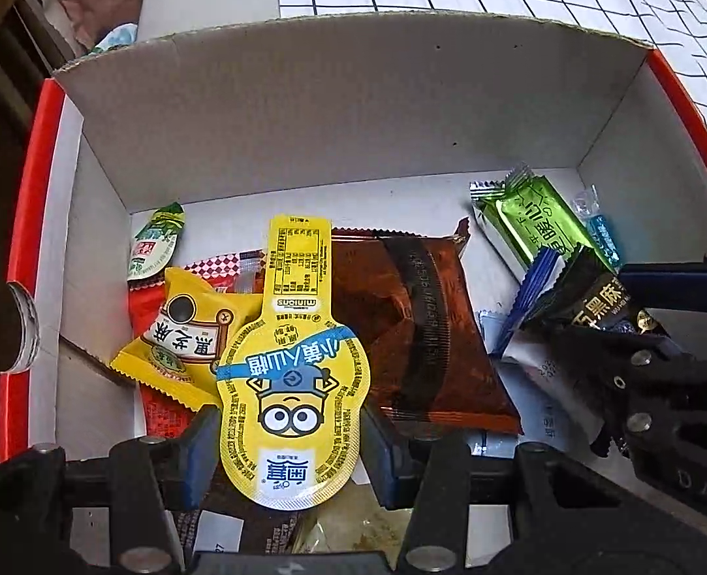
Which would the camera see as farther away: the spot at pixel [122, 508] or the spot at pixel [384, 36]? The spot at pixel [384, 36].
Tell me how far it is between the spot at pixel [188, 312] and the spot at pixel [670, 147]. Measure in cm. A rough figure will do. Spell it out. Twenty-three centimetres.
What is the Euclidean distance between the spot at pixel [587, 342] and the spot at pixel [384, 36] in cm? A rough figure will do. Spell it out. Fourteen centimetres.
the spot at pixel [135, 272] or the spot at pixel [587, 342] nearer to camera The spot at pixel [587, 342].
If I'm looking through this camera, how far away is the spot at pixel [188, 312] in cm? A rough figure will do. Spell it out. Seventeen centimetres.
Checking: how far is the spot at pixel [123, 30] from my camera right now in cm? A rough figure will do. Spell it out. Fifty-seven centimetres.
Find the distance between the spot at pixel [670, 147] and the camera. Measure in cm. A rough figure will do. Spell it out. Nineteen centimetres.
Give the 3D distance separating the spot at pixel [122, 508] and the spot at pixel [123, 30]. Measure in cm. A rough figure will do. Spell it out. Seventy centimetres.
